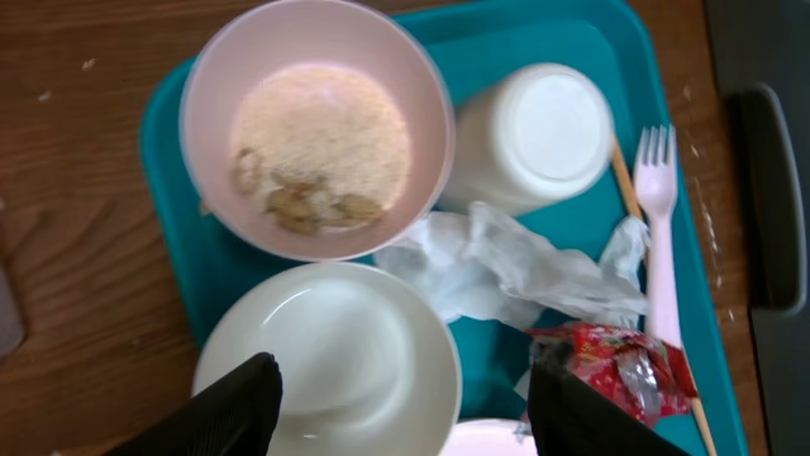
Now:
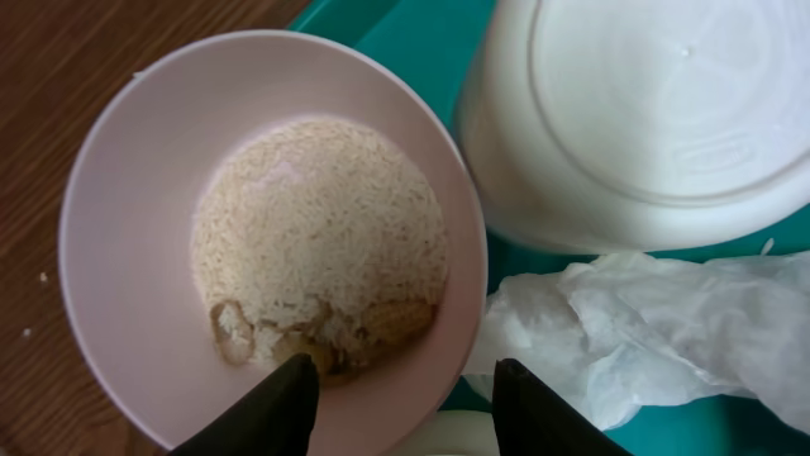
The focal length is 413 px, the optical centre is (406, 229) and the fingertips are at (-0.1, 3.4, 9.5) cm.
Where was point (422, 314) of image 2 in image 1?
[377, 211]
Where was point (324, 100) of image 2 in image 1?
[375, 68]
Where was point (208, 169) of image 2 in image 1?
[278, 66]
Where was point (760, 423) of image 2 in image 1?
[510, 345]
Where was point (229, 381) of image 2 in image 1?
[234, 202]
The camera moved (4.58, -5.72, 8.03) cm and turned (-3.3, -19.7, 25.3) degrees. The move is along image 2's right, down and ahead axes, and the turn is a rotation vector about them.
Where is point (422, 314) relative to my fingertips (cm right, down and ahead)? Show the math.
Same point in image 1: (377, 211)
Lens distortion: small
With the camera's turn undone = (377, 211) rotated by (3.3, 19.7, -25.3) degrees = (507, 169)
Shift in y = 169 − 314 = -145 px
Pixels from centre = 169 − 229 = -60 px
Depth = (focal length × move down − pixels from centre × move ahead) / shift = (413 × (-5.72) − (-60) × 8.03) / (-145) = (-2362.36 − (-481.8)) / (-145) = -1880.56 / (-145) = 13.0 cm
Right of the camera = (x − centre x) × depth / focal length = (422 − 406) × 13.0 / 413 = 0.5 cm
Down from the camera = (y − centre y) × depth / focal length = (314 − 229) × 13.0 / 413 = 2.7 cm
Offset = (right, down, depth) − fingertips = (0.5, 2.7, 13.0) − (-0.1, 3.4, 9.5) = (0.6, -0.7, 3.5) cm
Would the fingertips close on that exact spot? no
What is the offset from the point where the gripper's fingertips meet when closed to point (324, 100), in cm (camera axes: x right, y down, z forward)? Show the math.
Same point in image 1: (375, 68)
Lens distortion: small
With the camera's turn undone = (375, 68) rotated by (3.3, 19.7, -25.3) degrees = (441, 38)
Shift in x = 441 − 324 = 117 px
Pixels from centre = 441 − 406 = 35 px
Depth = (focal length × move right − pixels from centre × move ahead) / shift = (413 × 4.58 − 35 × 8.03) / 117 = (1891.54 − 281.05) / 117 = 1610.49 / 117 = 13.8 cm
Right of the camera = (x − centre x) × depth / focal length = (324 − 406) × 13.8 / 413 = -2.7 cm
Down from the camera = (y − centre y) × depth / focal length = (100 − 229) × 13.8 / 413 = -4.3 cm
Offset = (right, down, depth) − fingertips = (-2.7, -4.3, 13.8) − (-0.1, 3.4, 9.5) = (-2.6, -7.7, 4.3) cm
Would the fingertips close on that exact spot? no
